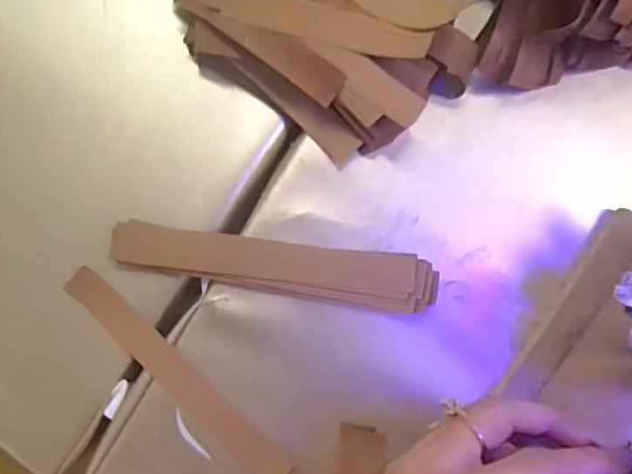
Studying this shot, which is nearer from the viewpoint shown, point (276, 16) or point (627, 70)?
point (276, 16)

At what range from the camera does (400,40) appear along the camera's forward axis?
31.3cm

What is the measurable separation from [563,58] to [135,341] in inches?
10.84

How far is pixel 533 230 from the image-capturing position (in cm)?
35.7

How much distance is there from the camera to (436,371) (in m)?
0.35

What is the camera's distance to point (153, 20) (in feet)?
1.14

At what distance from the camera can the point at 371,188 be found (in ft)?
1.15

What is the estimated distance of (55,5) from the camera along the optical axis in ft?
1.13

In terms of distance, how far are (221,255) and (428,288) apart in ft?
0.37

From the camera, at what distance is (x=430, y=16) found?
316 millimetres

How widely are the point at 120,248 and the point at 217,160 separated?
0.251ft

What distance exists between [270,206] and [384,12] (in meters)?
0.12

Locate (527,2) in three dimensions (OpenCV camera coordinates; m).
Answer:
(0.101, -0.117, 0.323)

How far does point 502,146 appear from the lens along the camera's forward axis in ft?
1.18

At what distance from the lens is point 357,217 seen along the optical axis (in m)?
0.35

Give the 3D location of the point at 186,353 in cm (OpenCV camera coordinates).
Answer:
(-7.5, 6.6, 34.2)

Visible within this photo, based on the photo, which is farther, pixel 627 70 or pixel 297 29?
pixel 627 70

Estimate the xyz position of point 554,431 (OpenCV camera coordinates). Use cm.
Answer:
(9.6, 8.1, 27.7)

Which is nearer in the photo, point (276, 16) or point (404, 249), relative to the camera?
point (276, 16)

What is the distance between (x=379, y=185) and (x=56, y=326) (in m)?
0.22

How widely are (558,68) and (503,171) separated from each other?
5.8 centimetres
